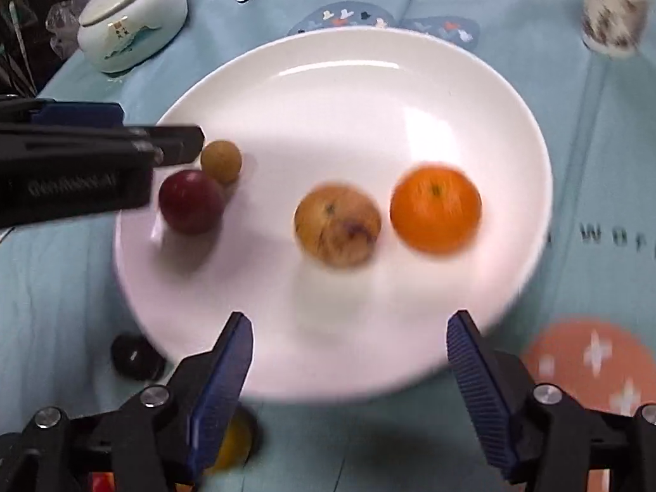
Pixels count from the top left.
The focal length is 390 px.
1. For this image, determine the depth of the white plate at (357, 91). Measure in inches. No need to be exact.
Around 10 inches.
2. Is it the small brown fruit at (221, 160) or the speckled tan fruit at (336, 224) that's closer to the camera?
That would be the speckled tan fruit.
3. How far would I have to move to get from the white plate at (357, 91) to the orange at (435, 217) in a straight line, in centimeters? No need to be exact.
Best guess: 13 centimeters.
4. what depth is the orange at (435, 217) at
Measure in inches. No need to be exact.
Its depth is about 7 inches.
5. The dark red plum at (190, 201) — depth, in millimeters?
Roughly 201 millimeters.
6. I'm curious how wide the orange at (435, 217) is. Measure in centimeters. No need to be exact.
Close to 4 centimeters.
